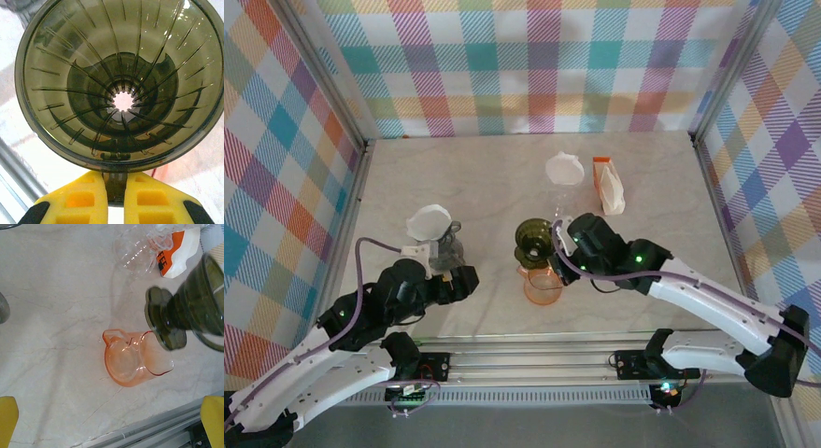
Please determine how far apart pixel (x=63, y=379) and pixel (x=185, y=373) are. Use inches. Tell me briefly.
Around 13.2 in, point to point.

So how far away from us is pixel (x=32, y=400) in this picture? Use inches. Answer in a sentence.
The camera is 9.8 in from pixel (x=32, y=400).

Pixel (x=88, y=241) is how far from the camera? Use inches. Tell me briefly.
About 15.5 in.

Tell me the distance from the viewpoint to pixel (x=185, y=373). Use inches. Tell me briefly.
19.0 in, roughly.

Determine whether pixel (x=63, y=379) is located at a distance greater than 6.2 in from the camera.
Yes

